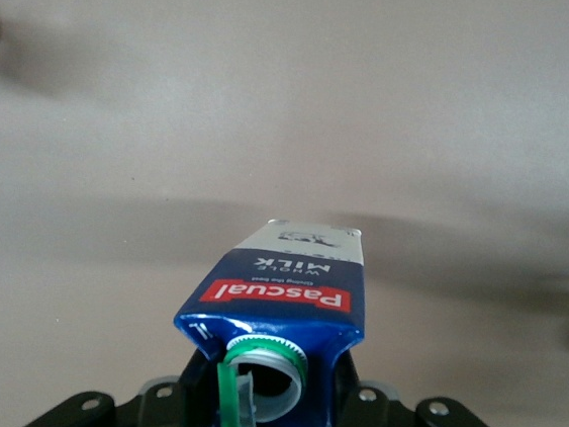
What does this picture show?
A blue and white Pascual milk carton with an open green-rimmed spout is held between black gripper fingers above a plain, light surface.

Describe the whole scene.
A blue and white carton with a red brand label sits between the dark jaws of a gripper at the bottom of the view. Its spout is open, with a green ring and cap around it. Behind it is a plain greyish-beige surface with some soft shadows.

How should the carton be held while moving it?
Spout up, without squeezing hard.

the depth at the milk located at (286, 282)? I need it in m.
0.155 meters

